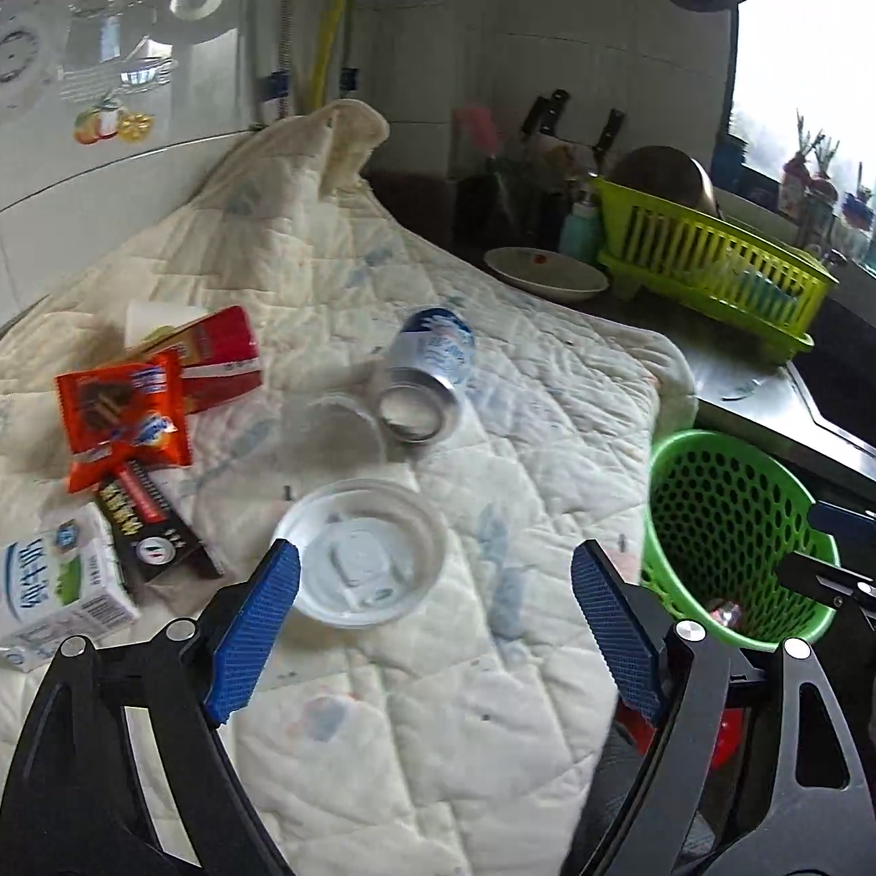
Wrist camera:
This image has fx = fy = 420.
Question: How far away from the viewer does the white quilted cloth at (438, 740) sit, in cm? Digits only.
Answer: 15.5

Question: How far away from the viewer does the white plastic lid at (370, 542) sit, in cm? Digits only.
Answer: 23.0

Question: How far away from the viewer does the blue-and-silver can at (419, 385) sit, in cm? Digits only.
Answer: 26.1

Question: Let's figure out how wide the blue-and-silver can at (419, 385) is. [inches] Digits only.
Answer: 2.2

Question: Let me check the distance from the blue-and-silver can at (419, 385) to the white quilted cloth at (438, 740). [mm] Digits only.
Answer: 203

